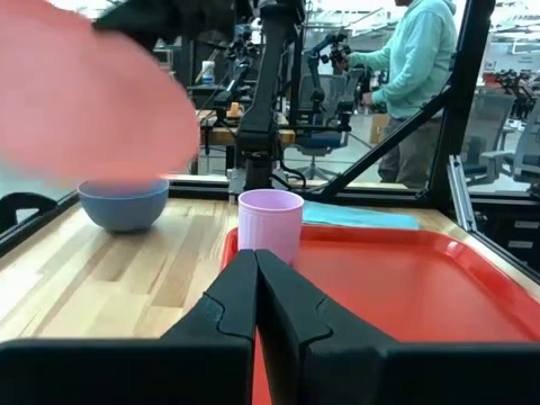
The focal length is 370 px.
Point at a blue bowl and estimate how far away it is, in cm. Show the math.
Pixel: (124, 209)
Endpoints: (84, 207), (165, 204)
Span in pixels = sqrt((165 - 84)^2 + (207 - 204)^2) = 81 px
Real span: about 12.7 cm
Depth = focal length * real span / span in pixels = 370 * 12.7 / 81 = 58.0 cm
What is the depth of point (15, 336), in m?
0.366
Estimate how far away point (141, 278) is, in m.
0.480
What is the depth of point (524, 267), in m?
0.509
